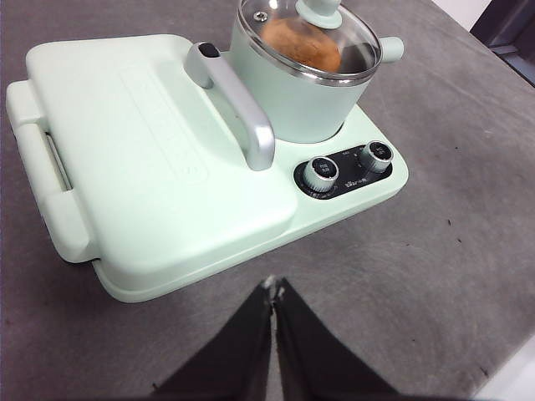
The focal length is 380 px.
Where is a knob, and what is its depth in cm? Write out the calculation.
Position in the image: (320, 175)
Edges: (305, 166), (334, 181)
Span in pixels = √((334 − 305)² + (181 − 166)²) = 33 px
Physical span ≈ 3.2 cm
Distance = focal length × physical span / span in pixels = 380 × 3.2 / 33 = 36.8 cm
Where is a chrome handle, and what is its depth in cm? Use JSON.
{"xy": [209, 70], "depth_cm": 34.9}
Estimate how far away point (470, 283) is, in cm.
44.9
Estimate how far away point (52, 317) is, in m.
0.304
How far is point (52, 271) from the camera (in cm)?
32.4
